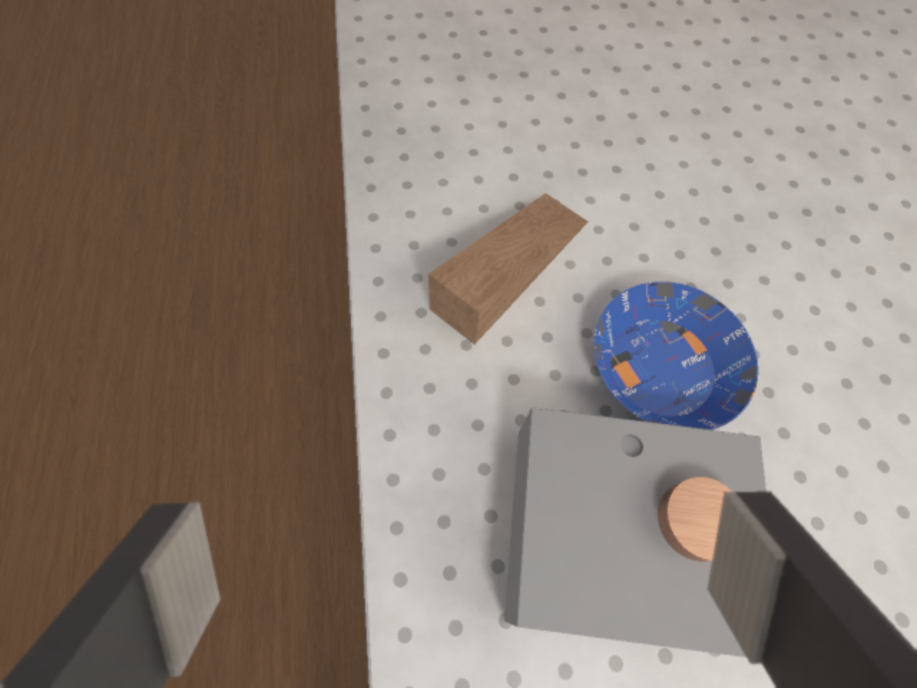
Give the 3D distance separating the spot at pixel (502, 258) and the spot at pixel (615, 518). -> 0.211 m
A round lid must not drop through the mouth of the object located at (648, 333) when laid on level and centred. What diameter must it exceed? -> 0.122 m
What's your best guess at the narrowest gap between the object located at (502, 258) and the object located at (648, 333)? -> 0.064 m
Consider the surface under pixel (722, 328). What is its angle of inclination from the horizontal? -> 55 degrees
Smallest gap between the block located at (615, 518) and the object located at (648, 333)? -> 0.006 m
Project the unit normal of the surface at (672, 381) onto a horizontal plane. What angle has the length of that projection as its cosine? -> 90 degrees
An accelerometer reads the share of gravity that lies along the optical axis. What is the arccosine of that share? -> 24 degrees
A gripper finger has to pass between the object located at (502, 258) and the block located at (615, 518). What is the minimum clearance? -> 0.079 m
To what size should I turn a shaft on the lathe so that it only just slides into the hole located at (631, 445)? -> 0.015 m
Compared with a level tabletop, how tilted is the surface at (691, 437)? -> 0 degrees
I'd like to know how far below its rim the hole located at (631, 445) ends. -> 0.005 m
